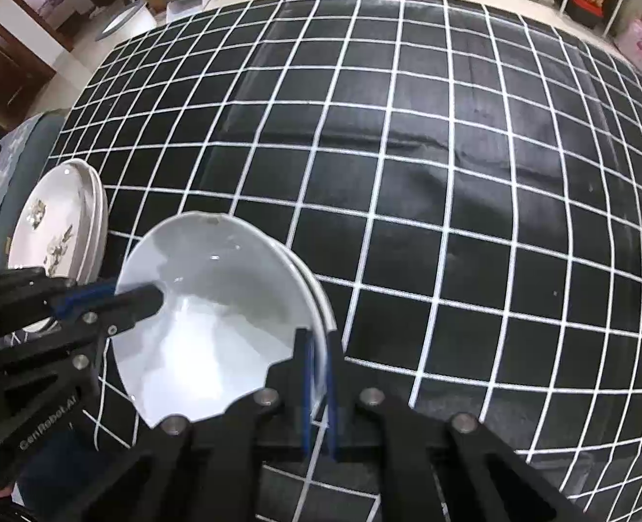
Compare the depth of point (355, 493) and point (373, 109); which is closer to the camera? Point (355, 493)
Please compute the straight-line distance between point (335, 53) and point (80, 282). 31.3 centimetres
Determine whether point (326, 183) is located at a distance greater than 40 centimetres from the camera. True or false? False
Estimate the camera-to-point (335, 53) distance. 24.0 centimetres
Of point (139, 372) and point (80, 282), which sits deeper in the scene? Point (80, 282)
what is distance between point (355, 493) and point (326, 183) 22.3 centimetres
